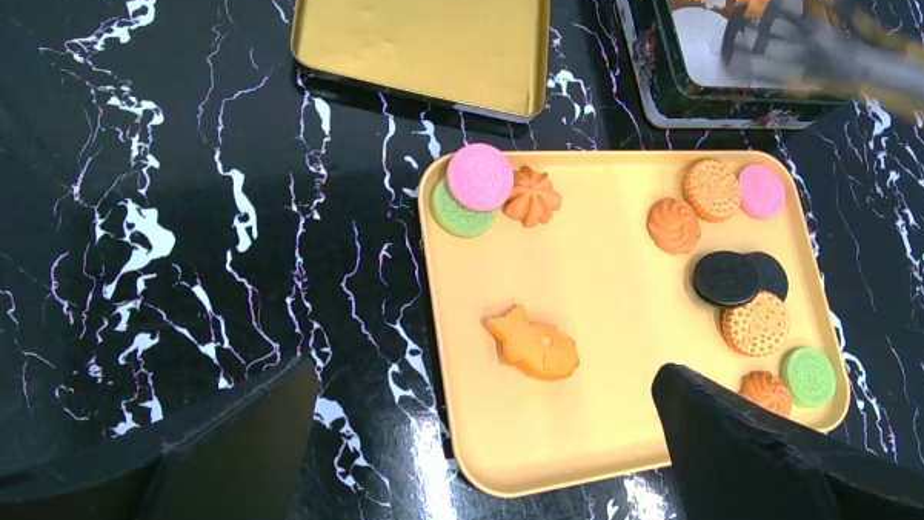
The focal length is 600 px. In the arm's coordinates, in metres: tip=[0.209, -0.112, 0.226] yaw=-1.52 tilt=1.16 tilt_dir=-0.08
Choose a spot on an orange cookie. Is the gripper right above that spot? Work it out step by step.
Orange cookie: at (757, 326)
Where the gripper would land: (381, 431)
Gap right in the image ≈ 0.258 m
Gap up in the image ≈ 0.079 m
Image right, in the arm's axes = (cos(yaw), sin(yaw)) = (cos(-1.52), sin(-1.52)) = (0.051, -0.999)
Image up, in the arm's axes = (-sin(yaw), cos(yaw)) = (0.999, 0.051)
Move = gap right · image right + gap up · image up = 0.258 · (0.051, -0.999) + 0.079 · (0.999, 0.051) = (0.092, -0.254) m
New position = tip + move = (0.209, -0.112) + (0.092, -0.254) = (0.301, -0.366) m
Length of the move = √(0.092² + (-0.254)²) = 0.270 m
Lined up (within 0.02 m)? 0.270 ≥ 0.02, so no
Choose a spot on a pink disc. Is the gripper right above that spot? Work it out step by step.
Pink disc: at (480, 173)
Where the gripper would land: (381, 431)
Gap right in the image ≈ 0.051 m
Gap up in the image ≈ 0.164 m
Image right, in the arm's axes = (cos(yaw), sin(yaw)) = (cos(-1.52), sin(-1.52)) = (0.051, -0.999)
Image up, in the arm's axes = (-sin(yaw), cos(yaw)) = (0.999, 0.051)
Move = gap right · image right + gap up · image up = 0.051 · (0.051, -0.999) + 0.164 · (0.999, 0.051) = (0.166, -0.043) m
New position = tip + move = (0.209, -0.112) + (0.166, -0.043) = (0.375, -0.155) m
Length of the move = √(0.166² + (-0.043)²) = 0.171 m
Lined up (within 0.02 m)? 0.171 ≥ 0.02, so no
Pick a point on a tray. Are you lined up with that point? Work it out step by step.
Tray: at (589, 274)
Where the gripper would land: (381, 431)
Gap right in the image ≈ 0.136 m
Gap up in the image ≈ 0.109 m
Image right, in the arm's axes = (cos(yaw), sin(yaw)) = (cos(-1.52), sin(-1.52)) = (0.051, -0.999)
Image up, in the arm's axes = (-sin(yaw), cos(yaw)) = (0.999, 0.051)
Move = gap right · image right + gap up · image up = 0.136 · (0.051, -0.999) + 0.109 · (0.999, 0.051) = (0.116, -0.130) m
New position = tip + move = (0.209, -0.112) + (0.116, -0.130) = (0.325, -0.242) m
Length of the move = √(0.116² + (-0.130)²) = 0.174 m
Lined up (within 0.02 m)? 0.174 ≥ 0.02, so no
